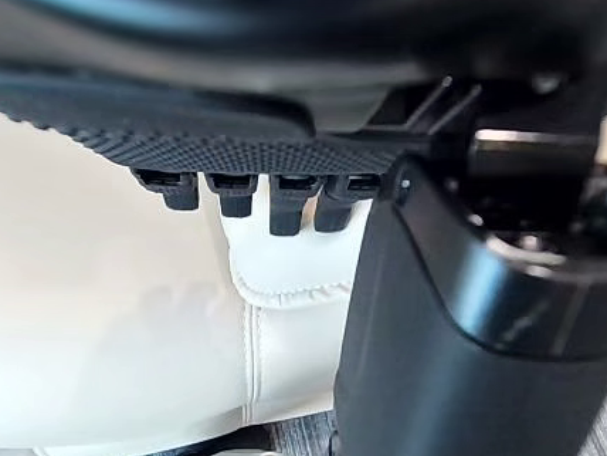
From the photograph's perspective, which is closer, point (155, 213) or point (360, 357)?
point (360, 357)

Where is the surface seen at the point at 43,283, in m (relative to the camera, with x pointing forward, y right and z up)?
(0.215, -0.138, -0.029)

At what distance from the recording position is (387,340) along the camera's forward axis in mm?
60

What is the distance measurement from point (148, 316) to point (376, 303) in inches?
7.18

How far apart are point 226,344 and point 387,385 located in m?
0.172

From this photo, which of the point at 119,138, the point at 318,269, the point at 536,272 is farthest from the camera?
the point at 318,269

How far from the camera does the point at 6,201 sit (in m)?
0.233

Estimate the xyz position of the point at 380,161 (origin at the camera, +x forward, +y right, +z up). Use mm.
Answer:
(69, 12, 10)

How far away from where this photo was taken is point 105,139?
2.68 inches

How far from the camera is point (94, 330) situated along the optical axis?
210 mm

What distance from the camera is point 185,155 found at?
7.3 cm

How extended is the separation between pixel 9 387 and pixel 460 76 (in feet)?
0.809

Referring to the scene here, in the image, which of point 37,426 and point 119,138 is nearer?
point 119,138

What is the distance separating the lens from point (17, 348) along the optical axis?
0.203m

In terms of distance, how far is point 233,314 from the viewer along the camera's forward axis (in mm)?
218

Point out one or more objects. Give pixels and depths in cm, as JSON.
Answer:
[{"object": "cream leather upholstered seat", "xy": [61, 304], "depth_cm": 21.2}]

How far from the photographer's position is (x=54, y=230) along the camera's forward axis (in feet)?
0.749

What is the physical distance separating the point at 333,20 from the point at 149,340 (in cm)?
20.4
